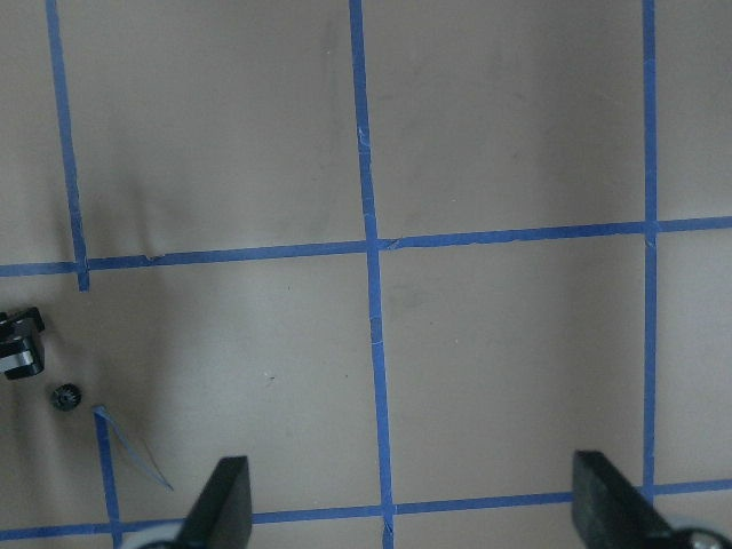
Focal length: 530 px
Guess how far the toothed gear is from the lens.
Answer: 17.9 in
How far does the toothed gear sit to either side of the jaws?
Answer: 10.7 in to the left
